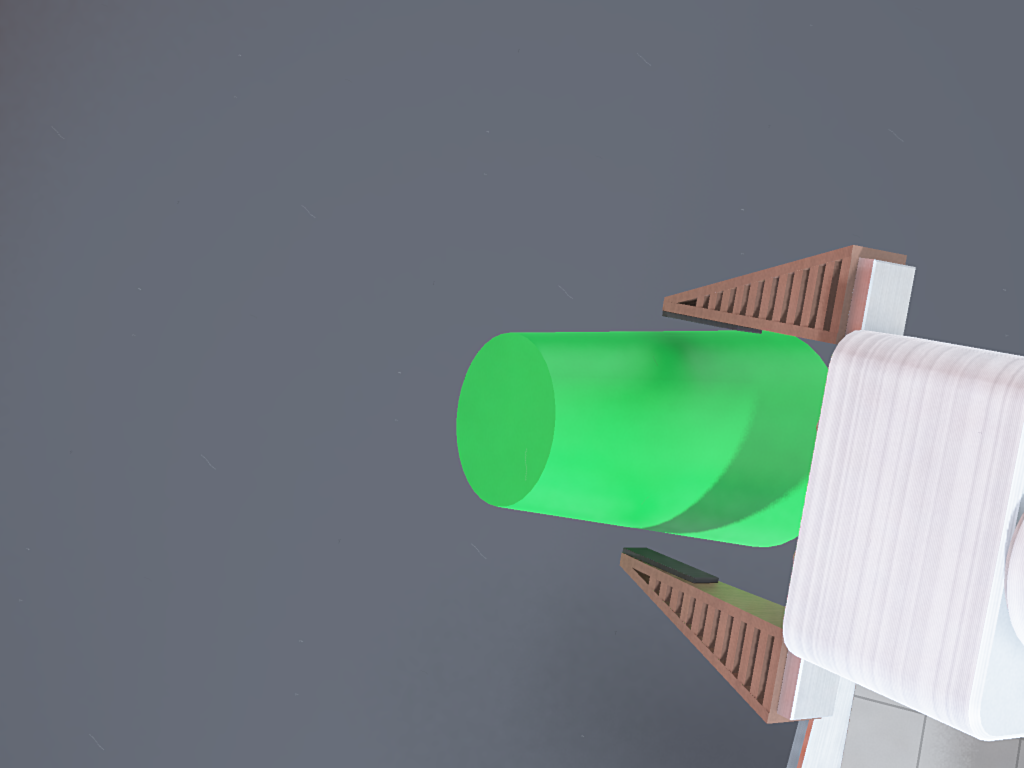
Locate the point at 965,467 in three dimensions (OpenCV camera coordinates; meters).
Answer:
(0.101, 0.019, 0.306)

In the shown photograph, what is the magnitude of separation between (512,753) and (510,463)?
1012mm

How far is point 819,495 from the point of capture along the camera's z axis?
1.116 feet

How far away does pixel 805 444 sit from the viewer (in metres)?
0.42

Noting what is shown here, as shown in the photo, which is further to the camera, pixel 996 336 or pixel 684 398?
pixel 996 336

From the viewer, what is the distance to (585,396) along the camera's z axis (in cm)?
38.4

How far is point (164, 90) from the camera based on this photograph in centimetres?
153.8

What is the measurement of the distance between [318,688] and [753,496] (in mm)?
1016

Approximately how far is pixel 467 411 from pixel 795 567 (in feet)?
0.38

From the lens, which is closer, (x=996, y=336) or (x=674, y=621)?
(x=674, y=621)

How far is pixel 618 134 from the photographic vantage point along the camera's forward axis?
1533mm

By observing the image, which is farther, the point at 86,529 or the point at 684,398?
the point at 86,529

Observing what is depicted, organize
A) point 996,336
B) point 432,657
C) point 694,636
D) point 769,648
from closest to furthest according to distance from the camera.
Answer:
point 769,648, point 694,636, point 432,657, point 996,336

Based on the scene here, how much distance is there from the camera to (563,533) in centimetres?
140.8

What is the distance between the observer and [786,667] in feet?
1.18

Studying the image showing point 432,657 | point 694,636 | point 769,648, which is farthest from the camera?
point 432,657

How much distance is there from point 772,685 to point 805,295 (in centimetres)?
10.3

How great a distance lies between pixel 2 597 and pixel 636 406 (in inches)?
45.28

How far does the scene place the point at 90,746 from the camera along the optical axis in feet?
4.40

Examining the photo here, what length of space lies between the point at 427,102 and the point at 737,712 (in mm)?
739

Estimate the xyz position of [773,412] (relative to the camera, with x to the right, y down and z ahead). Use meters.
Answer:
(0.079, 0.009, 0.416)

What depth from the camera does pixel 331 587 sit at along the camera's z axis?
1389 mm

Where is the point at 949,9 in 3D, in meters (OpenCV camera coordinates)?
(0.506, -0.433, 1.583)
